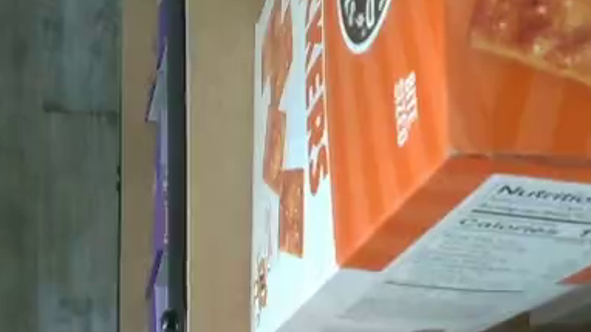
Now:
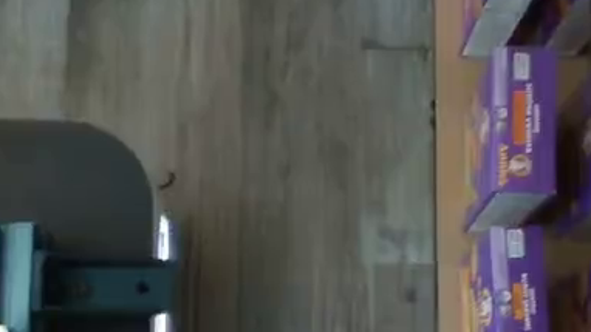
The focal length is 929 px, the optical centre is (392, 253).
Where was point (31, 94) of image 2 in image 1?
out of view
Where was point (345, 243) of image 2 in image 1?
[21, 313]
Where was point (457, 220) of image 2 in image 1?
[139, 285]
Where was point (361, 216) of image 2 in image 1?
[39, 285]
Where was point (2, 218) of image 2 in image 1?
out of view
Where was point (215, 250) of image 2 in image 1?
out of view
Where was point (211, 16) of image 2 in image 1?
out of view
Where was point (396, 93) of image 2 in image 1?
[82, 158]
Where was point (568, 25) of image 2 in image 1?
hidden
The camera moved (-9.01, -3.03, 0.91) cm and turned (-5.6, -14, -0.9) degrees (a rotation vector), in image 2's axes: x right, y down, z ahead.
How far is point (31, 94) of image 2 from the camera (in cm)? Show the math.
Same point in image 1: out of view, so can't triangulate
Depth ~ 107.6 cm
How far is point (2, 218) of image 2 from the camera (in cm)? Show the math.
Same point in image 1: out of view, so can't triangulate
Depth ~ 71.6 cm
